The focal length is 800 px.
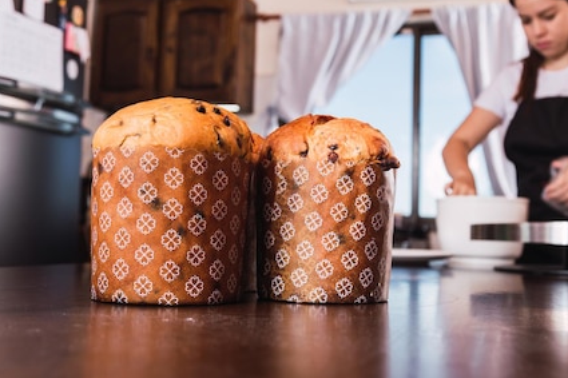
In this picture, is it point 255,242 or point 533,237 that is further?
point 533,237

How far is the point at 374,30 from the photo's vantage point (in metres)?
4.25

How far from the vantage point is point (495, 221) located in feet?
4.75

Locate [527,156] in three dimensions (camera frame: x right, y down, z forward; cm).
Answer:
(57, -7, 185)

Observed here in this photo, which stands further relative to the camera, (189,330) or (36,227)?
(36,227)

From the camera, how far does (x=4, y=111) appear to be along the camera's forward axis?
285 cm

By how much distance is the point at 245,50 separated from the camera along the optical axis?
4.23m

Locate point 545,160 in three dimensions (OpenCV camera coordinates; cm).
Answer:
(60, -6, 182)

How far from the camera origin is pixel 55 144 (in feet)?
10.4

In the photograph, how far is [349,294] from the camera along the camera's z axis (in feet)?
1.98

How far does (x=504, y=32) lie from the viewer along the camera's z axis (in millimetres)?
4018

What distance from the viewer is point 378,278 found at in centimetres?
63

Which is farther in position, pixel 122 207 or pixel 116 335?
pixel 122 207

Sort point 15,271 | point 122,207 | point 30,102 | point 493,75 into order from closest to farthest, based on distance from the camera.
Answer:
point 122,207
point 15,271
point 30,102
point 493,75

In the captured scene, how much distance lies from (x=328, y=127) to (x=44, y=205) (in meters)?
2.71

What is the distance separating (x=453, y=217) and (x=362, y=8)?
3025 mm

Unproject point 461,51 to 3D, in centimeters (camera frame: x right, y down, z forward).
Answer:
(91, -71, 405)

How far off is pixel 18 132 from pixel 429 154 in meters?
2.18

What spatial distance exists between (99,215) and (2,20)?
2.50 metres

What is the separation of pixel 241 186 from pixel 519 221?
99 centimetres

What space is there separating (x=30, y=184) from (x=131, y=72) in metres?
1.32

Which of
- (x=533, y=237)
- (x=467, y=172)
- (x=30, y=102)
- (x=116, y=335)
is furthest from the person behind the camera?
(x=30, y=102)

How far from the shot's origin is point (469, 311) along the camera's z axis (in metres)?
0.58
